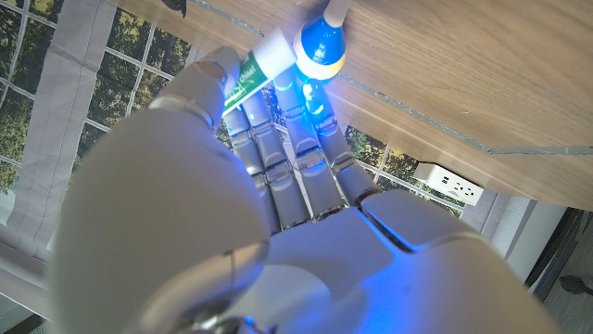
Question: Which lies at a shorter distance from the camera: the point at column 536, row 153 or the point at column 324, row 211?
Answer: The point at column 324, row 211

Question: From this vantage point, how far off is the point at column 128, row 26?
Answer: ~22.3 in

Question: Please identify which of the point at column 292, row 190 and the point at column 253, row 19 is nearest the camera.
Answer: The point at column 292, row 190

